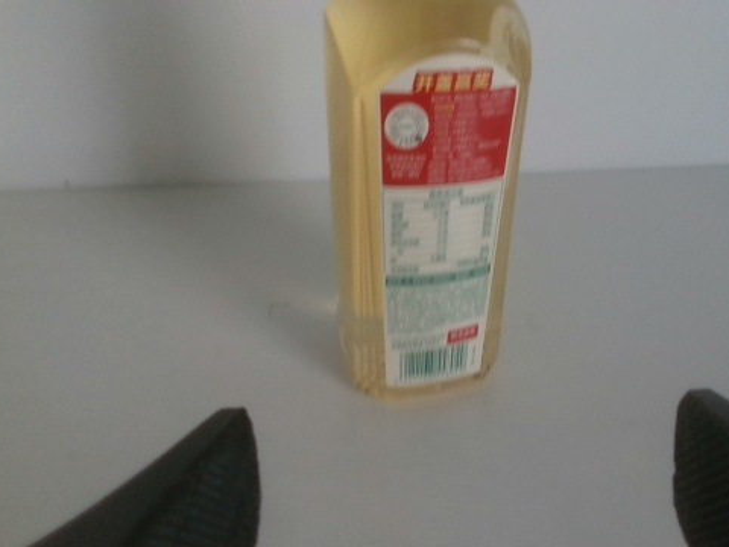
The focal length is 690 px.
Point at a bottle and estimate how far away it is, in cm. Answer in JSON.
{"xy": [429, 66], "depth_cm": 19.6}
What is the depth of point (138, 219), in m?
0.374
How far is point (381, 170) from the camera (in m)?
0.212
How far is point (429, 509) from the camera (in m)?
0.224
